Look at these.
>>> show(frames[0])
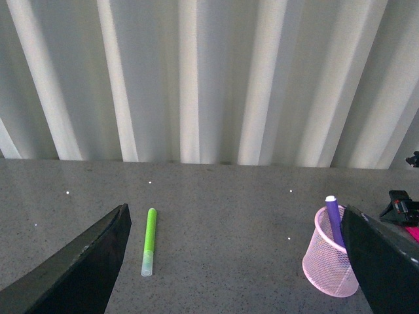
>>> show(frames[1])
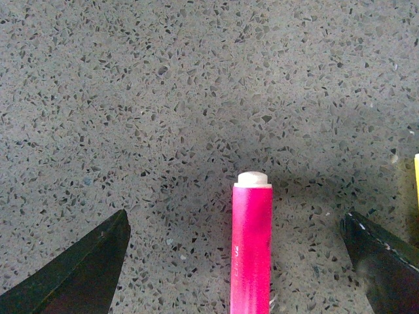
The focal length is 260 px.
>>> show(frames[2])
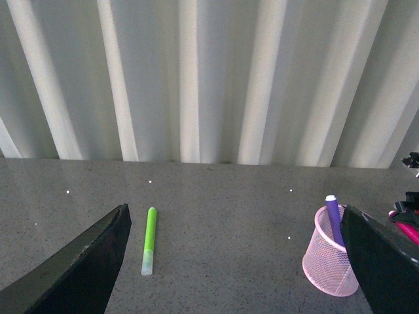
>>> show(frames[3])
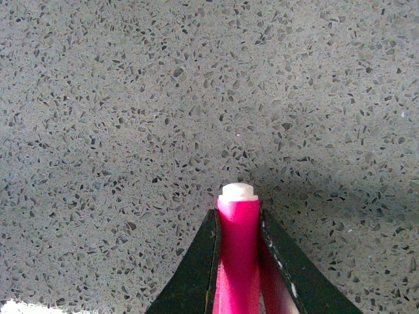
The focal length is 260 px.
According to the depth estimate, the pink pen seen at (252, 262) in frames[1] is 0.095 m from the camera.
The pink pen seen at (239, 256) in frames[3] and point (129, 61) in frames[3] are 0.095 m apart.
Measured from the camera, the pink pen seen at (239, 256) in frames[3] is 0.087 m away.
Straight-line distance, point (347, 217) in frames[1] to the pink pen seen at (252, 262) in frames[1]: 0.040 m.
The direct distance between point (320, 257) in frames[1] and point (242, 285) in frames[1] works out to 0.035 m.
